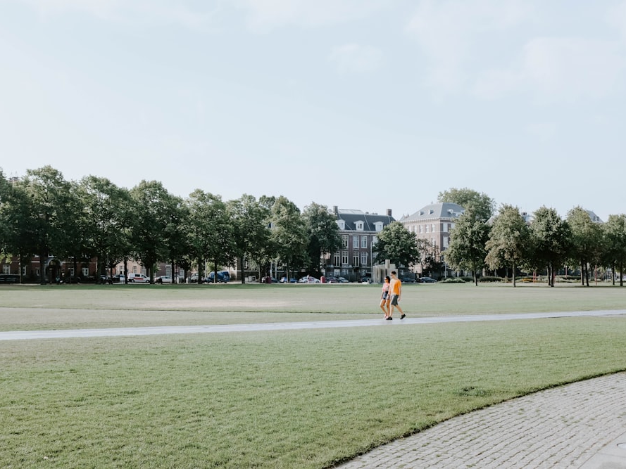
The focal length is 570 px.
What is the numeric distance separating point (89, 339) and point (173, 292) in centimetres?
3769

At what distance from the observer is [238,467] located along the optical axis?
5.94 meters

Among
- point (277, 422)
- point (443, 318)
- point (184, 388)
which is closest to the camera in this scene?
point (277, 422)

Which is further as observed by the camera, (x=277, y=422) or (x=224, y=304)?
(x=224, y=304)

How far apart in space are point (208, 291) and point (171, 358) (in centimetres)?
4440

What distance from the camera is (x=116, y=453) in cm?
621

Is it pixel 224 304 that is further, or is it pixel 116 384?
pixel 224 304

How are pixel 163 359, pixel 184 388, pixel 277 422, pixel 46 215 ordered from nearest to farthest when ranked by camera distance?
pixel 277 422 < pixel 184 388 < pixel 163 359 < pixel 46 215

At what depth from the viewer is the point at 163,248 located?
7830 cm

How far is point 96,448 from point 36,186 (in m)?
76.0

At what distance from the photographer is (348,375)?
1044 centimetres

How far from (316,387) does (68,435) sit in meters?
4.00

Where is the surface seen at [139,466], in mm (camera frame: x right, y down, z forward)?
(-1781, 2390, 5877)

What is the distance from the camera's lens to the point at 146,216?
79.4 m

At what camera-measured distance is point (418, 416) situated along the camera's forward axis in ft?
25.8

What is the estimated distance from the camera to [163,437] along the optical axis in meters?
6.76

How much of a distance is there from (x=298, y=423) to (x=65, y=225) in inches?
2872

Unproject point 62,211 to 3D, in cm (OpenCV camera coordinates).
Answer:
(-3202, -287, 7305)

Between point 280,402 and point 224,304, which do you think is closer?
point 280,402

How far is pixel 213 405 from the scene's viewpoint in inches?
323

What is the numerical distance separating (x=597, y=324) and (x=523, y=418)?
47.7ft

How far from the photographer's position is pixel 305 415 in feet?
25.6

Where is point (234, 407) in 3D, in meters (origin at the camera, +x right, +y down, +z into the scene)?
(-1.12, 2.47, 8.12)
